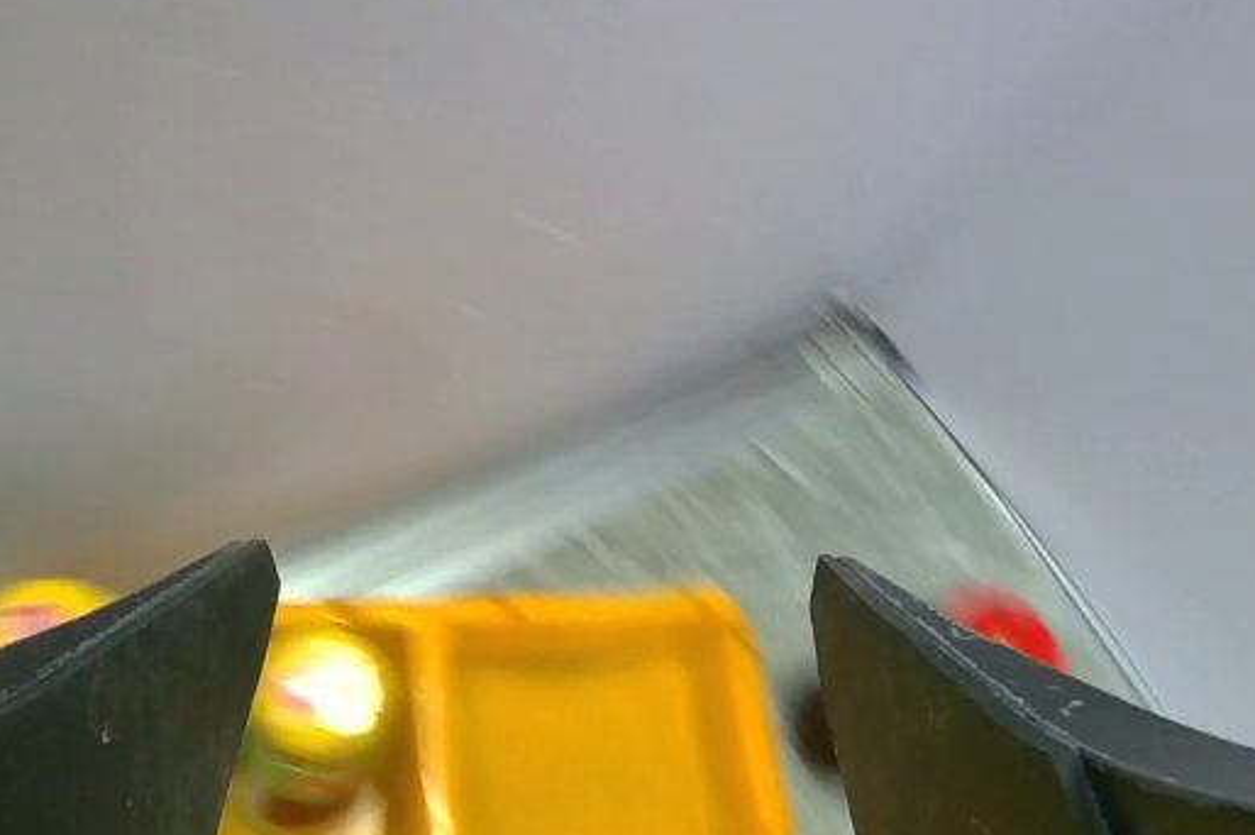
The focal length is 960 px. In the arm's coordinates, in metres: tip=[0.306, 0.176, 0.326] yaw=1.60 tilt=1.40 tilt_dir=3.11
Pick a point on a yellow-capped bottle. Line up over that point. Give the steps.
Yellow-capped bottle: at (325, 706)
Spot straight below the gripper: (380, 738)
Error right in the image ≈ -0.016 m
Error up in the image ≈ 0.004 m
Image right, in the arm's axes = (cos(yaw), sin(yaw)) = (cos(1.60), sin(1.60)) = (-0.029, 1.000)
Image up, in the arm's axes = (-sin(yaw), cos(yaw)) = (-1.000, -0.029)
Move = error right × image right + error up × image up = -0.016 × (-0.029, 1.000) + 0.004 × (-1.000, -0.029) = (-0.004, -0.016) m
Target = tip + move = (0.306, 0.176) + (-0.004, -0.016) = (0.302, 0.160) m
Distance to move = √((-0.004)² + (-0.016)²) = 0.016 m
Lined up before the move (within 0.02 m)? 0.016 < 0.02, so yes
